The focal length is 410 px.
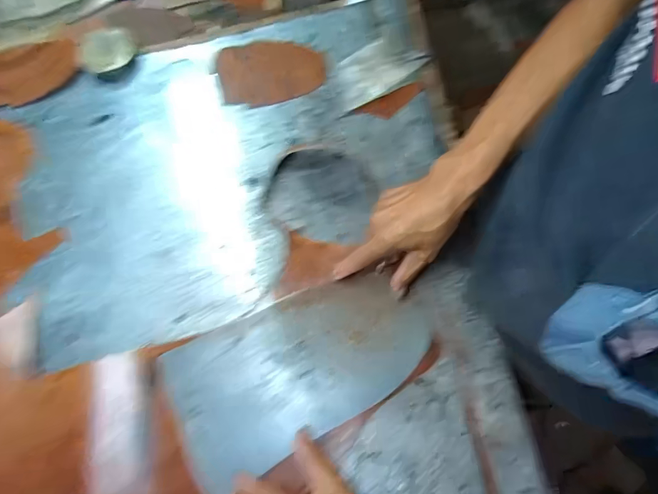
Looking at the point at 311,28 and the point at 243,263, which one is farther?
the point at 311,28

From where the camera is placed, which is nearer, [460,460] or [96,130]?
[460,460]

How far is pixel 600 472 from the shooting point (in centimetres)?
111.6

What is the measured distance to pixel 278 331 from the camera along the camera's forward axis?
18.31 inches

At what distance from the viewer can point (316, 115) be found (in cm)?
55.0

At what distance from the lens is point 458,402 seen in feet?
1.430

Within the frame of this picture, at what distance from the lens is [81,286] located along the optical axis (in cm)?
49.7

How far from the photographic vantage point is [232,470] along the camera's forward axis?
42.2 centimetres

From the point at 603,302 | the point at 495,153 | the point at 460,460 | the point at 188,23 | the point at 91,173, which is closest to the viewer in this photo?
the point at 603,302

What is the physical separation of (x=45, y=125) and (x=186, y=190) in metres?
0.226

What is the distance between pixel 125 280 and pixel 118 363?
96mm

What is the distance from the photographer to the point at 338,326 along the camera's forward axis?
18.16 inches

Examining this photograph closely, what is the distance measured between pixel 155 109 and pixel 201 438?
0.428m

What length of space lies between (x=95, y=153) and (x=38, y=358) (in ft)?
0.874

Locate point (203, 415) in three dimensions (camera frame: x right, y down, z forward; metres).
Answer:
(-0.136, 0.183, 0.443)

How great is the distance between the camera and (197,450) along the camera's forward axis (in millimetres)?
431

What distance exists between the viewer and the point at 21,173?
0.542 metres

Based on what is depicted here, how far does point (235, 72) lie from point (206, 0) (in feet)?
0.551

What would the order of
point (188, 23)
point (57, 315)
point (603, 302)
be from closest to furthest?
1. point (603, 302)
2. point (57, 315)
3. point (188, 23)

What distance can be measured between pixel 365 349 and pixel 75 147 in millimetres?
465

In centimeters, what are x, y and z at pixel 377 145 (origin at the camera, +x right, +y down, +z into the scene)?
(6.2, -13.0, 52.6)

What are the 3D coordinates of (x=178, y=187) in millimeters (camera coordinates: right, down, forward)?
(-197, -78, 536)

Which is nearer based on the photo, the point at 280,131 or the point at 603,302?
the point at 603,302
